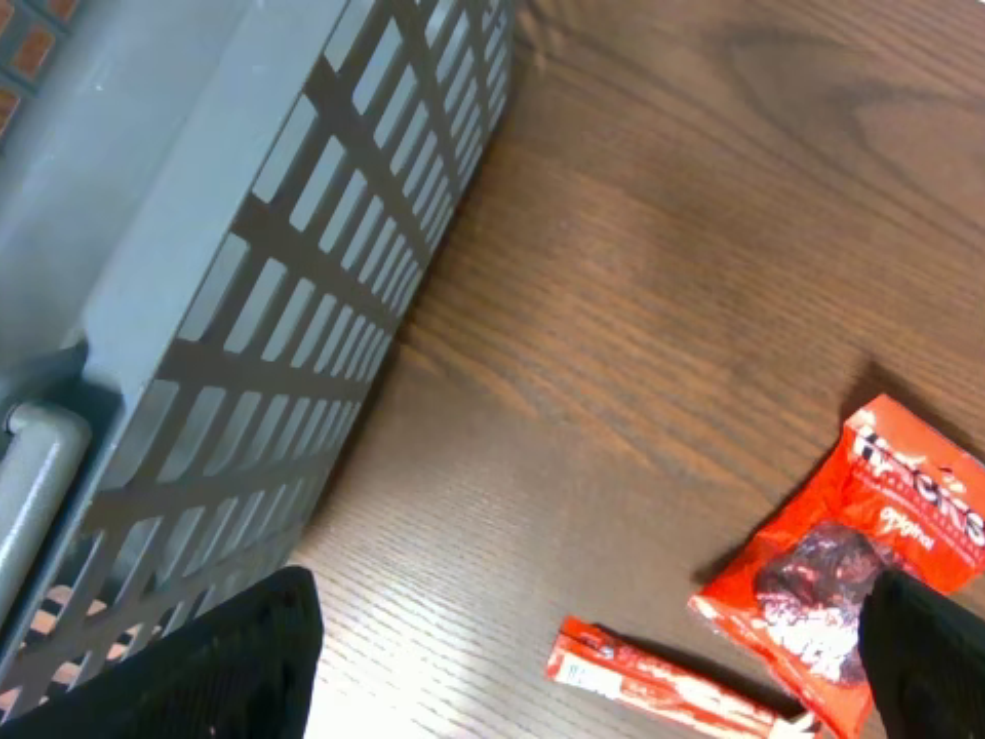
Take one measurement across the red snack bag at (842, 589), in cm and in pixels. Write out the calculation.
Real span ~ 15.4 cm
Endpoints: (772, 670), (962, 451)
Apparent span = sqrt((962 - 772)**2 + (670 - 451)**2) = 290 px
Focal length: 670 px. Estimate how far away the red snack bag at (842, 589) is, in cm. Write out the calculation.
Depth = focal length * real span / apparent span = 670 * 15.4 / 290 = 35.6 cm
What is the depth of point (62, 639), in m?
0.15
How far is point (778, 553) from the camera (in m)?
0.36
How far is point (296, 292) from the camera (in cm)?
19.3
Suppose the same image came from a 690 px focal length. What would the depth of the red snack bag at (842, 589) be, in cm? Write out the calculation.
Depth = focal length * real span / apparent span = 690 * 15.4 / 290 = 36.6 cm
